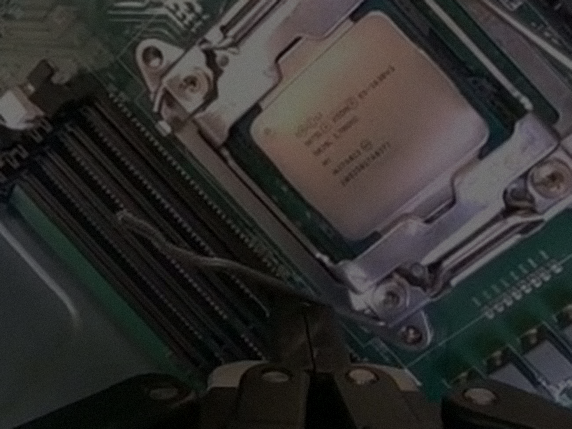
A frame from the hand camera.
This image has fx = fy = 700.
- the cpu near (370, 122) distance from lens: 15.7 cm
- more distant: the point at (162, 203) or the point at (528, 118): the point at (162, 203)
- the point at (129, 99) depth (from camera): 17.6 cm
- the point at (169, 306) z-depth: 19.2 cm
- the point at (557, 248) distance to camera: 16.6 cm
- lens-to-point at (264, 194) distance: 17.2 cm
